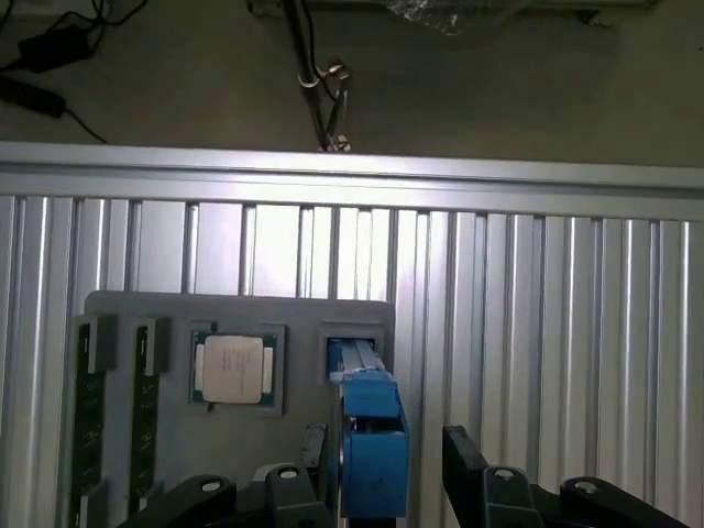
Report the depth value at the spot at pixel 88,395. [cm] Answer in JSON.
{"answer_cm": 27.0}
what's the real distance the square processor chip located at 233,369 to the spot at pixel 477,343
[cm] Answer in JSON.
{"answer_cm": 16.3}
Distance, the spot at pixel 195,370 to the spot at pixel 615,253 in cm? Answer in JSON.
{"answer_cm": 29.4}
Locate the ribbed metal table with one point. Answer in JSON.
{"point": [529, 286]}
